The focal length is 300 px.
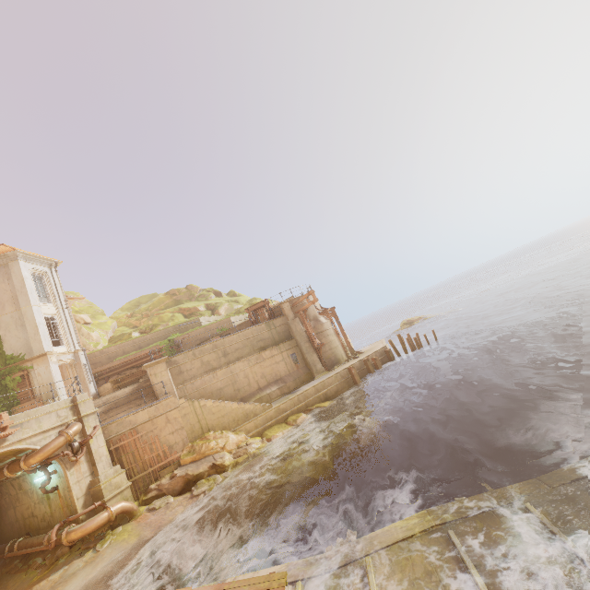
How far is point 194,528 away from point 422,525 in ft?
33.0

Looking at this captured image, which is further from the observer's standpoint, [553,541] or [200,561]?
[200,561]

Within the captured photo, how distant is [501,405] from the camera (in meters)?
12.0

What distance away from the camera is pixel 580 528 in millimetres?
5047

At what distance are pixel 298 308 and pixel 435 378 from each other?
12.3 m

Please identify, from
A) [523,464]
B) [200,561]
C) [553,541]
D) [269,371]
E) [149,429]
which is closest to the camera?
[553,541]

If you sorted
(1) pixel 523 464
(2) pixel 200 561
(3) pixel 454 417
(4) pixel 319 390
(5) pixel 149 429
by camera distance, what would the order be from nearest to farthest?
1. (1) pixel 523 464
2. (2) pixel 200 561
3. (3) pixel 454 417
4. (5) pixel 149 429
5. (4) pixel 319 390

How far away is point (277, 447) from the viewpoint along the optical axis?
17.6m

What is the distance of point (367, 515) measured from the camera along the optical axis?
883 cm

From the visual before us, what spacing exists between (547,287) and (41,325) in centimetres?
4959

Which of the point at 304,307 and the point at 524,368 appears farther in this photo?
the point at 304,307

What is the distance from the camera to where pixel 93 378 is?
24.2 m

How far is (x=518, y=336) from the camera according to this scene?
2030 cm

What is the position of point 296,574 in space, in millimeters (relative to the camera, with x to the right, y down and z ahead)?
(30, 6050, 6379)

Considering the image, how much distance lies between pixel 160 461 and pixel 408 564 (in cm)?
1452

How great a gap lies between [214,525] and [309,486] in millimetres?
4260

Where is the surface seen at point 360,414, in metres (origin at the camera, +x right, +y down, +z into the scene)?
(3.89, 7.04, 17.41)

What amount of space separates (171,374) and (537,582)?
19.9 metres

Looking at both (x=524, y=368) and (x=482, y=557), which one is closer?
(x=482, y=557)

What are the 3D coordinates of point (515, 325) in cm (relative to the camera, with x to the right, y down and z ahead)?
(1738, 243, 2322)

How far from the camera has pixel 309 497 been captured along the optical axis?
11.1 metres

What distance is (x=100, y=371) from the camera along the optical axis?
25.3 metres

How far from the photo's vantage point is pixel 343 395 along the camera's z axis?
870 inches
